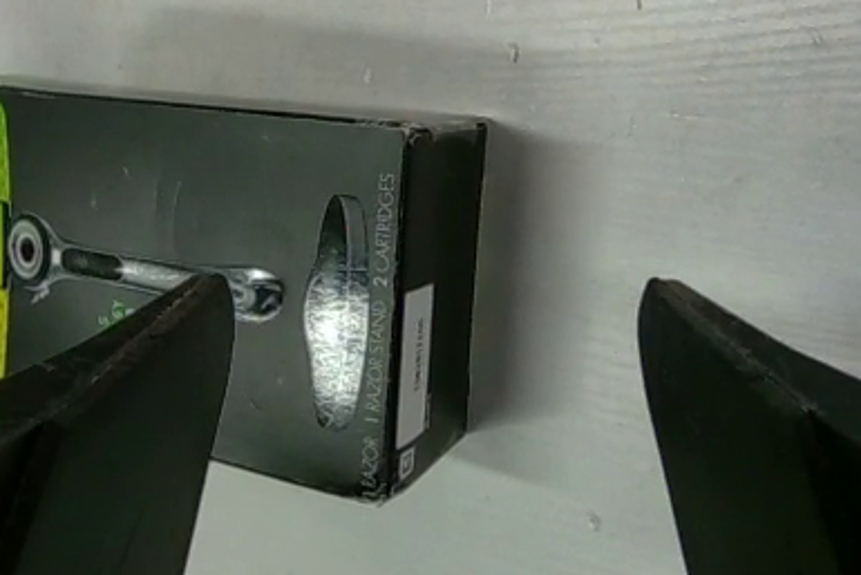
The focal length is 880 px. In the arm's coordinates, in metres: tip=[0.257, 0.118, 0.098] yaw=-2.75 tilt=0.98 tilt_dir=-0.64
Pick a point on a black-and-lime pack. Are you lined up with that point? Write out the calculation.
Black-and-lime pack: pixel (65, 206)
Spot straight below the gripper: (652, 220)
Error right in the image: about -0.144 m
Error up in the image: about 0.000 m
Image right, in the arm's axes = (cos(yaw), sin(yaw)) = (cos(-2.75), sin(-2.75)) = (-0.924, -0.382)
Image up, in the arm's axes = (-sin(yaw), cos(yaw)) = (0.382, -0.924)
Move = error right * image right + error up * image up = -0.144 * (-0.924, -0.382) + 0.000 * (0.382, -0.924) = (0.133, 0.055) m
New position = tip + move = (0.257, 0.118) + (0.133, 0.055) = (0.390, 0.173) m
Length of the move = sqrt(0.133^2 + 0.055^2) = 0.144 m
Lined up (within 0.02 m)? 0.144 >= 0.02, so no
